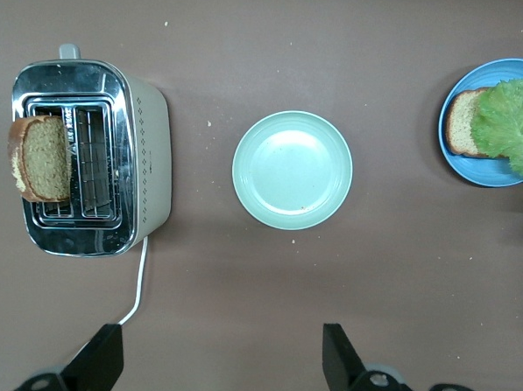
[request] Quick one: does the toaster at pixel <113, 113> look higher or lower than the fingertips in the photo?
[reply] In the photo, the toaster at pixel <113, 113> appears higher than the fingertips.
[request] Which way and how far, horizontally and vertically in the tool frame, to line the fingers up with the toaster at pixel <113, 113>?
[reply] You'd move 0.151 m left and 0.148 m up.
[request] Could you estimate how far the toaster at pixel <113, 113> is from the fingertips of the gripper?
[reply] Around 0.335 m to the toaster at pixel <113, 113>.
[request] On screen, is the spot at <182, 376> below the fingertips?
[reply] Yes.
